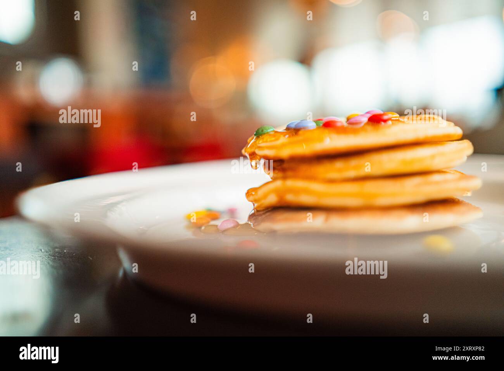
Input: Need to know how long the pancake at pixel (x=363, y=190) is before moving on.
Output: 0.110 metres
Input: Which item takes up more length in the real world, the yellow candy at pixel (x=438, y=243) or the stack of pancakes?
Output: the stack of pancakes
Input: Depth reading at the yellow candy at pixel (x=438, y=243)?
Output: 0.205 metres
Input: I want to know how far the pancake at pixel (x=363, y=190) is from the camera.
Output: 0.238 metres
